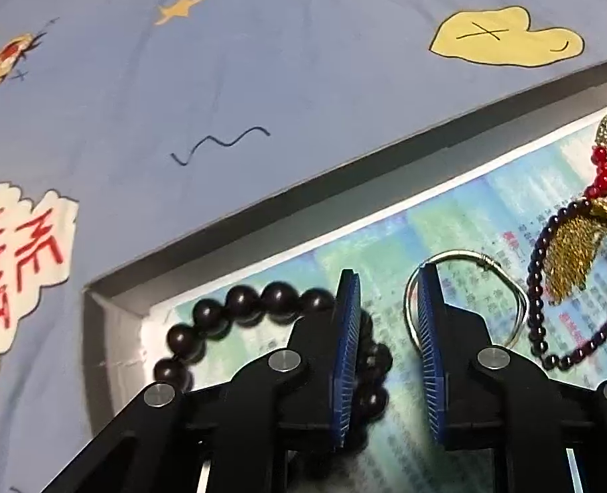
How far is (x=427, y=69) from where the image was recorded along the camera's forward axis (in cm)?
20.8

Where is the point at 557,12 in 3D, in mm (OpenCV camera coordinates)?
(176, -164, 216)

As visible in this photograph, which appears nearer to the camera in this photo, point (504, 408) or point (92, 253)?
point (504, 408)

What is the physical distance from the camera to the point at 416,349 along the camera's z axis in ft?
0.469

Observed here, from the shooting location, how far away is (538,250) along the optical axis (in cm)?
14.4

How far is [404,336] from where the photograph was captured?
14.6cm

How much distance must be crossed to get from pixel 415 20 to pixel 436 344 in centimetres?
23.1

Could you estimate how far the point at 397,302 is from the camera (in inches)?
6.00

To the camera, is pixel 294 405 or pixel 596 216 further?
pixel 596 216

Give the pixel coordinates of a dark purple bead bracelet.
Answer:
(579, 307)

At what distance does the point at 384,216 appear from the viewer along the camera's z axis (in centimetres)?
16.9

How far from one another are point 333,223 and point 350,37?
0.143m

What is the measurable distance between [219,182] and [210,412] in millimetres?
137

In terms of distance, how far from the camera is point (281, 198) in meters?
0.150

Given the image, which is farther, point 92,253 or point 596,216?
point 92,253

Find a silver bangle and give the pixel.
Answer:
(468,273)

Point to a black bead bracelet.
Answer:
(250, 304)

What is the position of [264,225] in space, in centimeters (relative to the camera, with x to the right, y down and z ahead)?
(-1.5, -0.8, 15.5)

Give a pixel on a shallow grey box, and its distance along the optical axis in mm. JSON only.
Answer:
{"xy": [390, 153], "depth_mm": 149}

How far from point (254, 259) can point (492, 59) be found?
0.566 ft

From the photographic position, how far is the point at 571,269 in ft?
0.457
